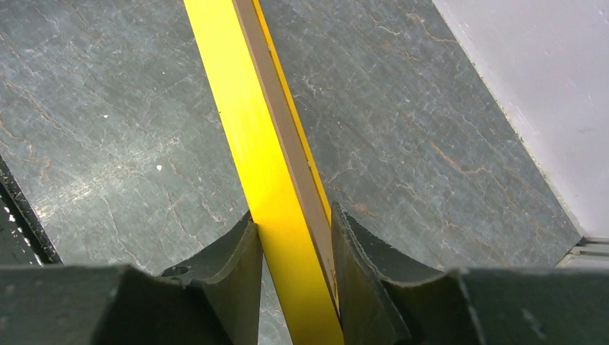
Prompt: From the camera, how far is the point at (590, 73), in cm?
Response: Depth: 44.5 centimetres.

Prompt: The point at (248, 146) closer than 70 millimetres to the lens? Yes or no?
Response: no

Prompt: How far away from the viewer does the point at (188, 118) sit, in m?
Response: That's 0.435 metres.

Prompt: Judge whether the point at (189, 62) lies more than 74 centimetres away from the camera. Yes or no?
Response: no

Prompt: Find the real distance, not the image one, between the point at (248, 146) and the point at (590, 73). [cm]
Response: I'd say 55.9 centimetres.

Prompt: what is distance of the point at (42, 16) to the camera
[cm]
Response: 41.6 centimetres or so.

